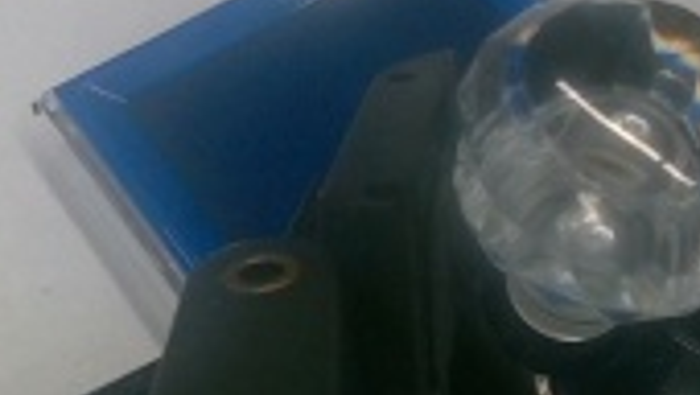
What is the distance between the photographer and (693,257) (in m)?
0.08

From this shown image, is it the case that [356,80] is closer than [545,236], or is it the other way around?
[545,236]

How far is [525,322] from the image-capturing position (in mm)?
101

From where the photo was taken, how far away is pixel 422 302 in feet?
0.26

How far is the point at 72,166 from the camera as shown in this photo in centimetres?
17.5

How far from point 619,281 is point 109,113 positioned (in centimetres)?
10.7

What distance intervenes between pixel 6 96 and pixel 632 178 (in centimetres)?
13.9

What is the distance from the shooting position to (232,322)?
0.07 m

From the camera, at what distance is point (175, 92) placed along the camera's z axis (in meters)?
0.16

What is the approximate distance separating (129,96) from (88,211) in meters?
0.02

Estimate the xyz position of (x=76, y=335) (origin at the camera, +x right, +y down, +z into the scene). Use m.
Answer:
(-0.043, 0.022, 0.159)

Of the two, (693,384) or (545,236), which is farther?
(693,384)

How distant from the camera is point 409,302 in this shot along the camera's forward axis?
0.08 meters

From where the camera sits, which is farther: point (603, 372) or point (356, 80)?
point (356, 80)

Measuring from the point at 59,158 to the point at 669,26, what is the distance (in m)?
0.12

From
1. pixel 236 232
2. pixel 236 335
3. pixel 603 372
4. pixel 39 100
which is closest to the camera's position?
pixel 236 335

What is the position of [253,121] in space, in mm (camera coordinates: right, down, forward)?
(-16, -13, 160)

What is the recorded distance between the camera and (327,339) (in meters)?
0.07

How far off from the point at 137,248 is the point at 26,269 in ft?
0.06

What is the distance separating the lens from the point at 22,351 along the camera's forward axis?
0.16 metres

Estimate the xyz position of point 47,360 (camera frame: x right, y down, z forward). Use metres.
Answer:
(-0.046, 0.025, 0.158)

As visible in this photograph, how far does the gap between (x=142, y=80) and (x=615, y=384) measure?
0.327ft

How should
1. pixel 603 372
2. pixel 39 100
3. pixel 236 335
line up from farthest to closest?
pixel 39 100, pixel 603 372, pixel 236 335
